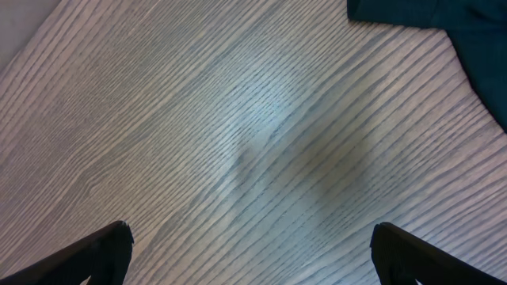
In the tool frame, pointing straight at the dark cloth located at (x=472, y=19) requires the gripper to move up.
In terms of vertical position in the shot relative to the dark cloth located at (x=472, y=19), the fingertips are further down.
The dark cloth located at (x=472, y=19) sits 0.252 meters from the gripper's fingertips.
